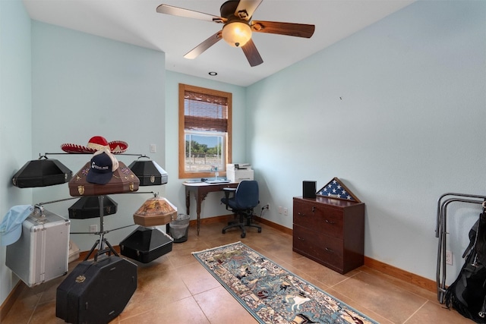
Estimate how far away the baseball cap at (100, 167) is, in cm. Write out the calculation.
Endpoints: (102, 150), (102, 184)
Physical span ≈ 28.7 cm
Span in the image = 184 - 150 = 34 px
Focal length ≈ 220 px
Depth = focal length · physical span / span in the image = 220 · 28.7 / 34 = 185.7 cm
